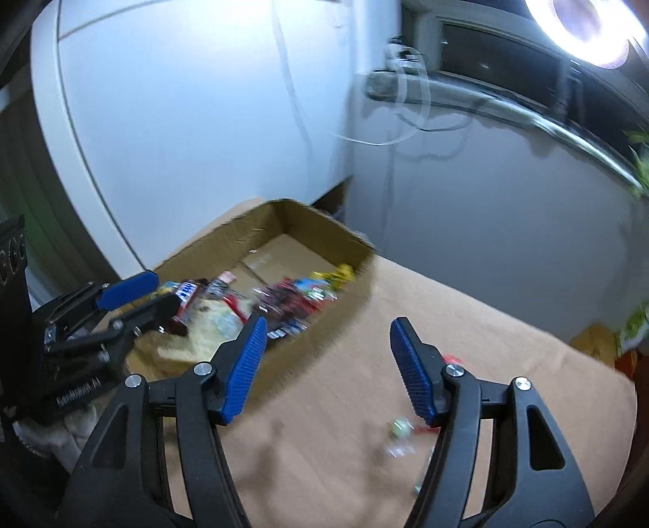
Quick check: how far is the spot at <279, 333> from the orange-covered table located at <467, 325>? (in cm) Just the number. 20.2
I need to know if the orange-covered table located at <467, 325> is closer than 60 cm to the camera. Yes.
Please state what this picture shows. The picture shows a robot's gripper with blue-padded fingers over a beige-covered table, on which there is an open cardboard box of wrapped items, with another robotic gripper at the left.
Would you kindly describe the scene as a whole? A table with a beige covering stands in a room with pale walls and a window, and a bright ring-shaped light is visible at the upper right. An open cardboard box holding colourful wrapped items rests on the table, while a few small items lie on the covering outside it. Two black grippers with blue pads are in view, one in the foreground and one reaching in from the left.
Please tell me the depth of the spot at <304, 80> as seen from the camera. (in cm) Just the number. 42.0
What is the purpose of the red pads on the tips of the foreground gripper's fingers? The pads are blue rather than red, and they appear to be ridged surfaces for gripping objects.
